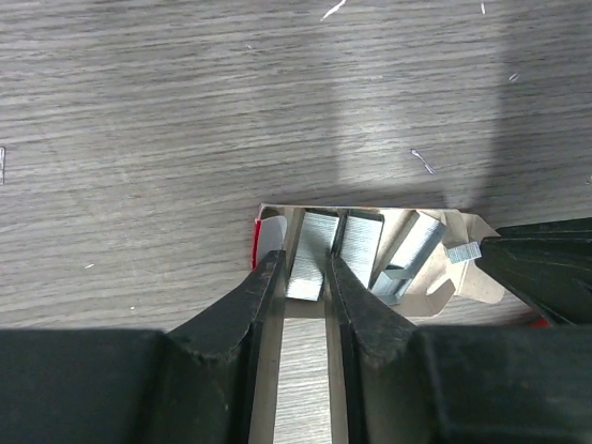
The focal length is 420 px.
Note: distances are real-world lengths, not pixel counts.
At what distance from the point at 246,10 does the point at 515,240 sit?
0.111 m

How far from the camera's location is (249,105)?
13.4cm

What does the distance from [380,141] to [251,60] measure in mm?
50

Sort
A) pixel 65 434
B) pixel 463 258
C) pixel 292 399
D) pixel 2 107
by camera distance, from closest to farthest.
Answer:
pixel 65 434
pixel 2 107
pixel 463 258
pixel 292 399

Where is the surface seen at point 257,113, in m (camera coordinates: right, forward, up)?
(-0.012, 0.135, 0.035)

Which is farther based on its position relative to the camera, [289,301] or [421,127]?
[289,301]

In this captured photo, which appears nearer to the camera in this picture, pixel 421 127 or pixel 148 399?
pixel 148 399

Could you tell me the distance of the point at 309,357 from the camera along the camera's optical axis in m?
0.175

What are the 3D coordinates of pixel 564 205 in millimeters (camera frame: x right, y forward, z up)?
(104, 158, 6)

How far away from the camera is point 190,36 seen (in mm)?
124

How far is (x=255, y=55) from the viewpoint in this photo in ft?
0.419

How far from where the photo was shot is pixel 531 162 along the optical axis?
150 millimetres

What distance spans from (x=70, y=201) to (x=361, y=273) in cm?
10.4

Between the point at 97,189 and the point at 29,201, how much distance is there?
2.3cm

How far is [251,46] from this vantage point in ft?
0.416

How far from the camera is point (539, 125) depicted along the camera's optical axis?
0.145 metres

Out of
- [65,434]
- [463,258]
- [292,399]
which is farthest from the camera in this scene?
[292,399]

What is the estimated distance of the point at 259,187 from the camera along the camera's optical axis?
14.5cm

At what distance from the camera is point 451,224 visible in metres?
0.155

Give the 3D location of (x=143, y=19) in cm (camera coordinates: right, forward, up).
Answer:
(-4.4, 12.2, 5.9)

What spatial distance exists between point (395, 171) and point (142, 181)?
0.282 ft

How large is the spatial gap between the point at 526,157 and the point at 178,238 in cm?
12.8

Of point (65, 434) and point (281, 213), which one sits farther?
point (281, 213)
